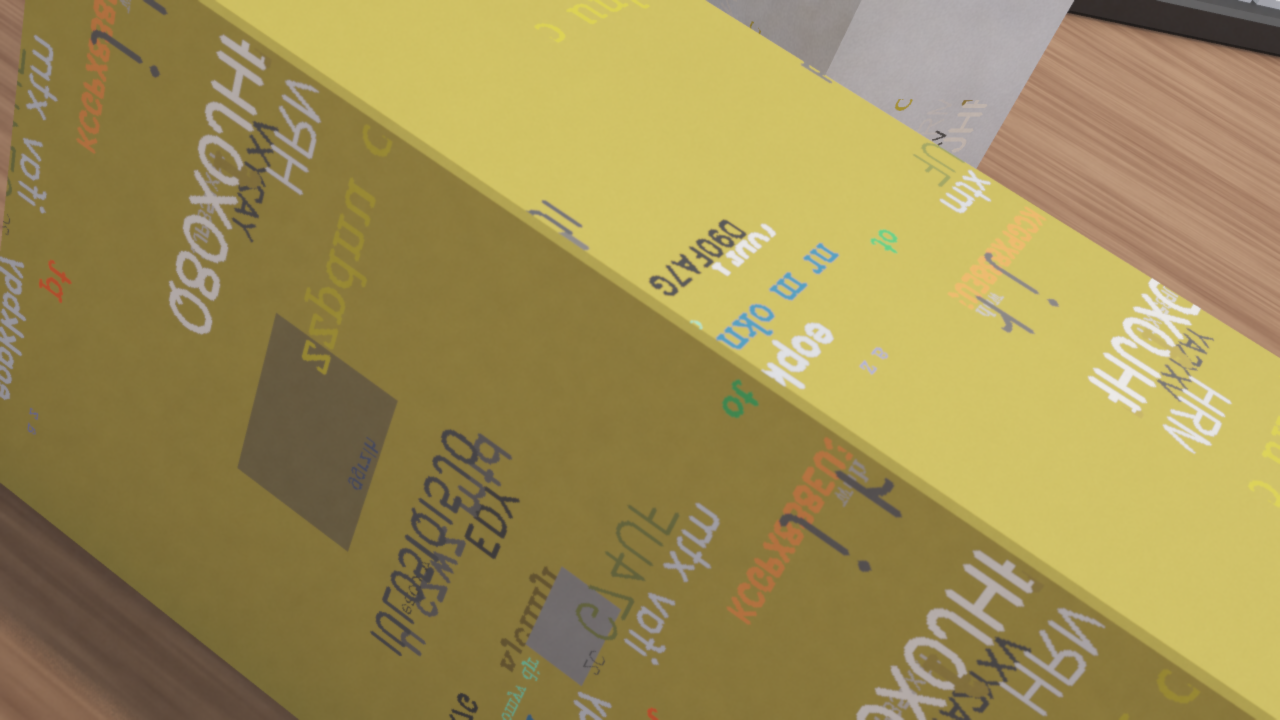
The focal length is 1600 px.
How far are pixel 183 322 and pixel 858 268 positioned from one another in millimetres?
89

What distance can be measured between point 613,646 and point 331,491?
0.044 meters

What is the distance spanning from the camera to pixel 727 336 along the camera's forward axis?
0.558 ft

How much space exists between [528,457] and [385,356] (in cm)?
2.2

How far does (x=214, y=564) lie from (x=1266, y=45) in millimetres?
456

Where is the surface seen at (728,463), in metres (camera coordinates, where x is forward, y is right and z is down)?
(0.175, 0.010, 0.011)

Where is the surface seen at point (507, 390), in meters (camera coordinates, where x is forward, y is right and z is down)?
(0.187, -0.015, 0.004)

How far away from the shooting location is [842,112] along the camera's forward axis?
21.4 cm

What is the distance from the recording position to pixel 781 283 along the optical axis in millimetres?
180

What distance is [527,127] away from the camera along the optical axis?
0.186m

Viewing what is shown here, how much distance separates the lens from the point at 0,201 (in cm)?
30.0

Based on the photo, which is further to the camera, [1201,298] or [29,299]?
[1201,298]

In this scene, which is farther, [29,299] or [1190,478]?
[29,299]

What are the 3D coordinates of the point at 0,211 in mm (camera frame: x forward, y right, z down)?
(298, -119, -28)

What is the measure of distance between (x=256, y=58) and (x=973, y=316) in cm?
8.9

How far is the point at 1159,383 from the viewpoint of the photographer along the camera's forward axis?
0.628ft

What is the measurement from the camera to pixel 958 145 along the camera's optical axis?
1.383 ft

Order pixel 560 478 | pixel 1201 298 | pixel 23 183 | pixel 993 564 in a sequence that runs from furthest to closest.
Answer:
1. pixel 1201 298
2. pixel 23 183
3. pixel 560 478
4. pixel 993 564

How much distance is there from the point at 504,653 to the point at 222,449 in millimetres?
49

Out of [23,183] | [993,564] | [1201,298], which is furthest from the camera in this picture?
[1201,298]

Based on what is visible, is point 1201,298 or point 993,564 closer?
point 993,564

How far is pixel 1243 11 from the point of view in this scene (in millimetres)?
551

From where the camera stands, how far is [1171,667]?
0.516 ft
